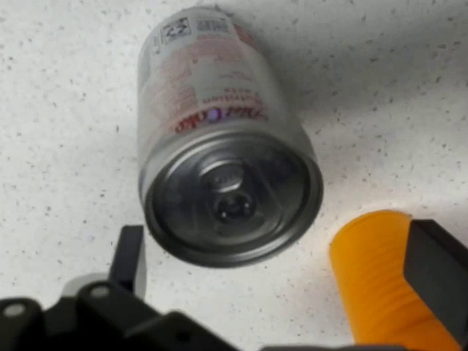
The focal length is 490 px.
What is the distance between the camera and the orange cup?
257 mm
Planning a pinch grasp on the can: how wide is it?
50 mm
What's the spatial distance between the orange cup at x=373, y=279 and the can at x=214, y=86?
162 mm
